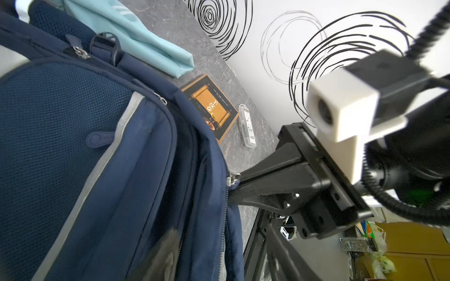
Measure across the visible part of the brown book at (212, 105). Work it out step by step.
Actual size ≈ 15.3 cm
Opposite edges: (194, 79), (229, 129)
Size in pixels = √((229 − 194)² + (129 − 79)²) = 61 px
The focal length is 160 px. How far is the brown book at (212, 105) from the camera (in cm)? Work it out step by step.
Depth = focal length × actual size / size in pixels = 160 × 15.3 / 61 = 40.1 cm
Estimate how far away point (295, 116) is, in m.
0.612
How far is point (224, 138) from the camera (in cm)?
42.2
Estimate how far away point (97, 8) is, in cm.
24.8
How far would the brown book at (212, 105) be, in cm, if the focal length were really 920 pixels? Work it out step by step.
Depth = focal length × actual size / size in pixels = 920 × 15.3 / 61 = 230.8 cm
